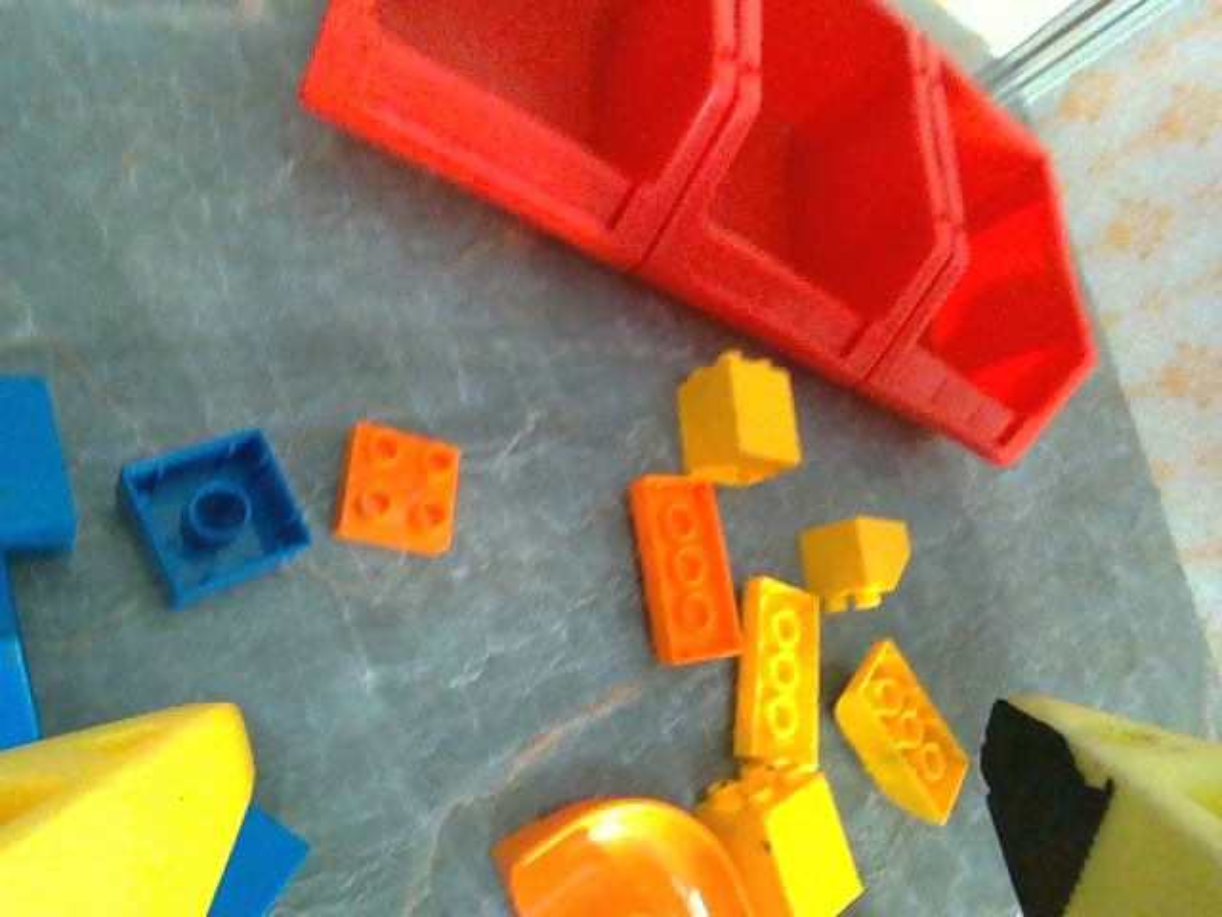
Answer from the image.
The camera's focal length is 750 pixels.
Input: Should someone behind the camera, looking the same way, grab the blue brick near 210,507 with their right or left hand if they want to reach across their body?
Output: right
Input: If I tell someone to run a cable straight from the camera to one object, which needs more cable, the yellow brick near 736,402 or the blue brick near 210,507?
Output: the yellow brick
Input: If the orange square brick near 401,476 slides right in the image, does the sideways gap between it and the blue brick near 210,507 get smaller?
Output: no
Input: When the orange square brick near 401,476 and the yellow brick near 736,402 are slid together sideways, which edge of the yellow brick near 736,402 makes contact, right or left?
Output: left
